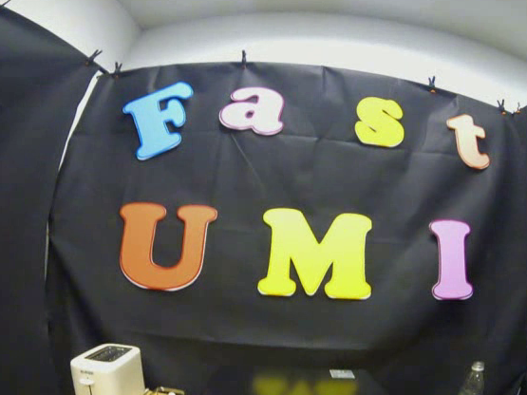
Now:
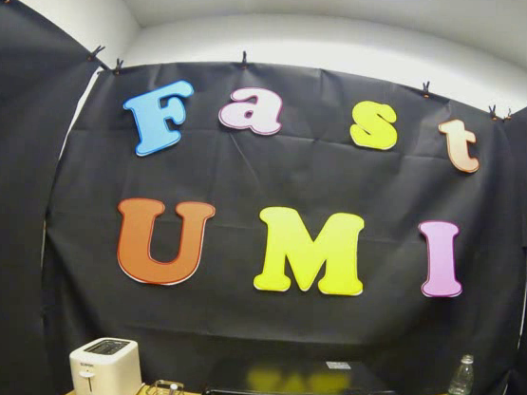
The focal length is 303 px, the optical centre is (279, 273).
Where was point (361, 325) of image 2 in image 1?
[369, 329]
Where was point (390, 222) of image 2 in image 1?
[399, 222]
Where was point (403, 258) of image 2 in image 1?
[412, 260]
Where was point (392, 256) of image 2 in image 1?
[401, 258]
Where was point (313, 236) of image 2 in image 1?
[319, 238]
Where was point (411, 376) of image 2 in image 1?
[419, 381]
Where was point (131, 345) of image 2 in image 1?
[133, 351]
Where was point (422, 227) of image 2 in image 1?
[432, 226]
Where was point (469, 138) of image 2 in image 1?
[478, 133]
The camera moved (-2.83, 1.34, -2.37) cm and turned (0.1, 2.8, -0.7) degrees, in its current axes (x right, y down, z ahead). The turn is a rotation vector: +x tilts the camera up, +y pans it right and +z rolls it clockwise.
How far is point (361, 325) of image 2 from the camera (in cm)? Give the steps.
In image 1: (369, 329)
Lens distortion: too large to triangulate
Depth by eye ≈ 87.9 cm
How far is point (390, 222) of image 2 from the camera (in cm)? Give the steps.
In image 1: (399, 222)
Lens distortion: too large to triangulate
Depth by eye ≈ 92.7 cm
